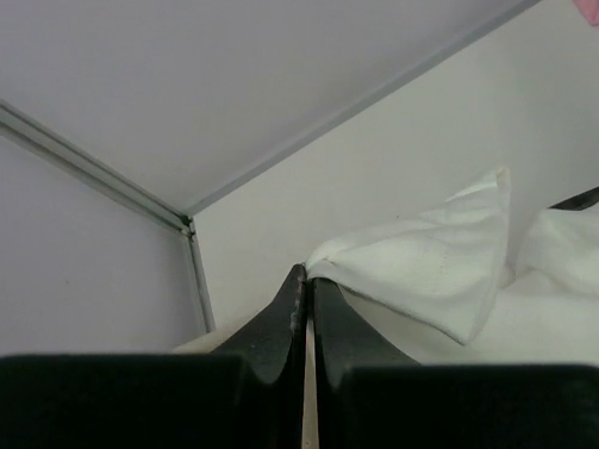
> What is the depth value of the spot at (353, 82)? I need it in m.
about 0.749 meters
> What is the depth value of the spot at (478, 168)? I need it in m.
about 0.621 meters
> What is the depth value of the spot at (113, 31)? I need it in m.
about 0.572 meters
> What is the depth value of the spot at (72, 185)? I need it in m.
about 0.679 meters
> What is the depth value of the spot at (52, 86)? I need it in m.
about 0.604 meters
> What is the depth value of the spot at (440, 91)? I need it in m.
about 0.704 meters
